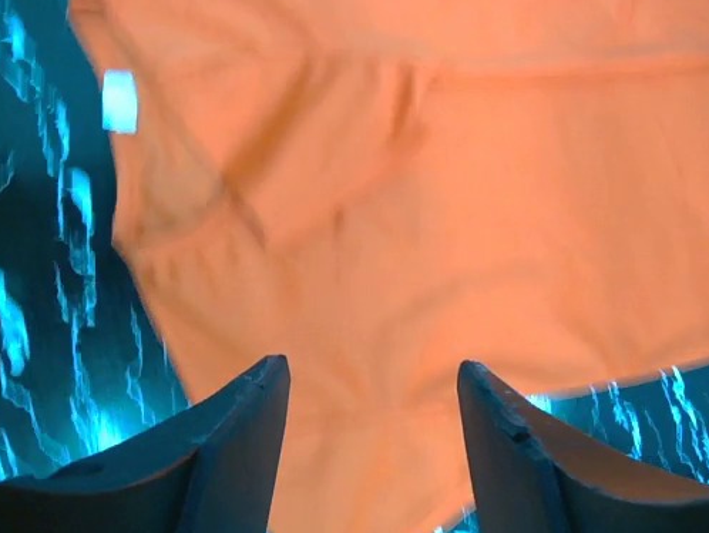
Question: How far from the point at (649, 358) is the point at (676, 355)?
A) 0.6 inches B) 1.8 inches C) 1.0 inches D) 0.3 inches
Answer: C

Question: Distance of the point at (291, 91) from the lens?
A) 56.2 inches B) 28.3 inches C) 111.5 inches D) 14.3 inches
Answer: D

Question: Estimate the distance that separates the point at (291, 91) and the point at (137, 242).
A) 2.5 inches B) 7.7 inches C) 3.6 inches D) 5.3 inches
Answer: D

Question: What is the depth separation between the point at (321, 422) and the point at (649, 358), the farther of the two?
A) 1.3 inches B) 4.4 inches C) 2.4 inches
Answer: C

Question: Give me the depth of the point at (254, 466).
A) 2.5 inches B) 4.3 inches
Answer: B

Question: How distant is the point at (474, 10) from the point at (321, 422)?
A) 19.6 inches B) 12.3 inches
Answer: B

